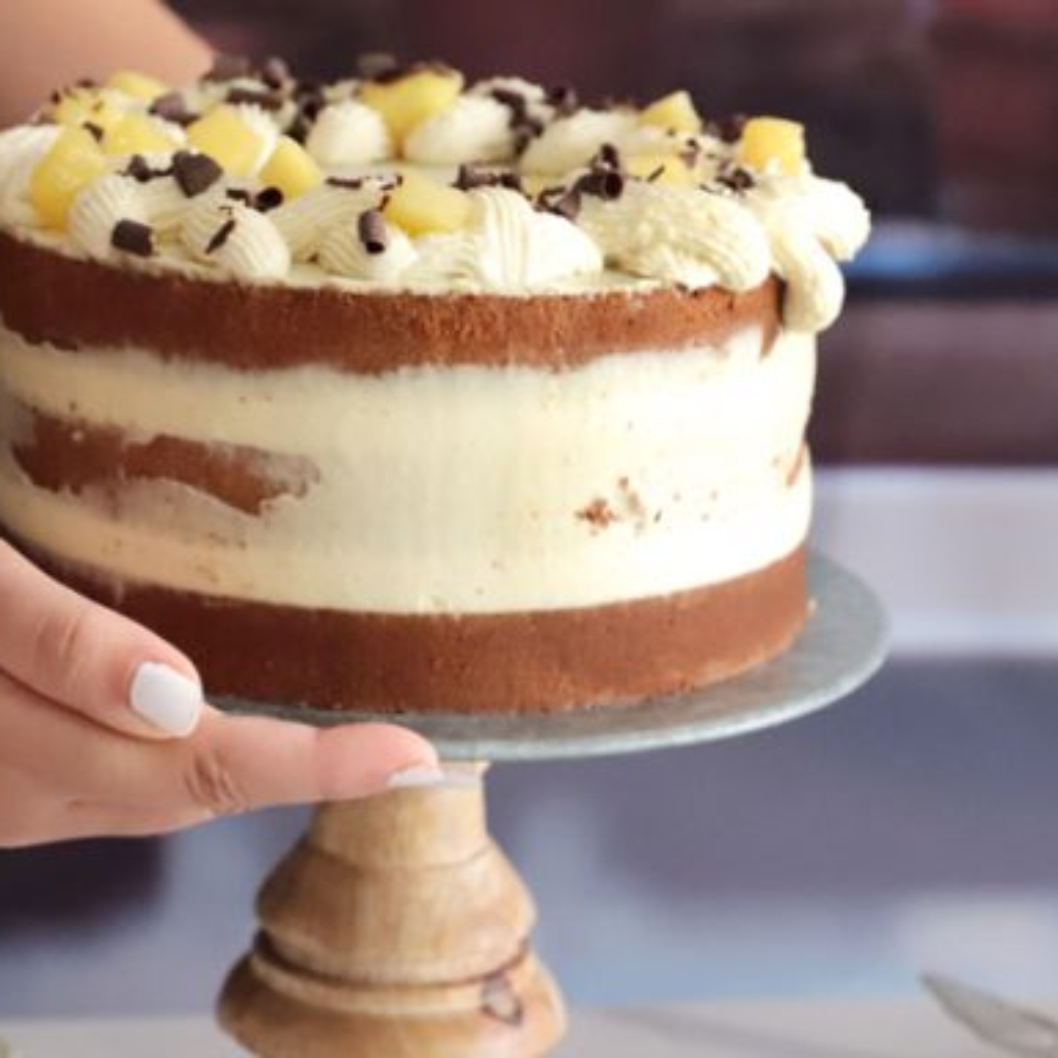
Operator: camera-to-point at [45, 1] minus camera-to-naked cake at [411, 376]? In cm, please. A rough figure will do. Digits only.
Robot: 21
Operator: Does the metal cake stand plate at [668, 720] lie beyond 160 cm of the camera?
Robot: No
Operator: What's the distance from my viewpoint to the point at [257, 505]? In cm, please. A rough figure will do. Digits only.
Robot: 102
Operator: How far does the point at [695, 577] lie from the point of view of this shot? In cm, please. A rough figure will do. Digits only.
Robot: 104
Operator: depth from camera for the point at [695, 398]
In cm, please. A rough figure will do. Digits only.
Robot: 103
Operator: Checking: how far is the point at [257, 505] from the metal cake stand plate at [668, 720]? In cm, please. A rough figure will do. Digits only.
Robot: 11
Operator: Could you tell me how far apart the naked cake at [411, 376] and the point at [695, 398] really are? In cm, please. A rough figure will do. Digits only.
Robot: 7
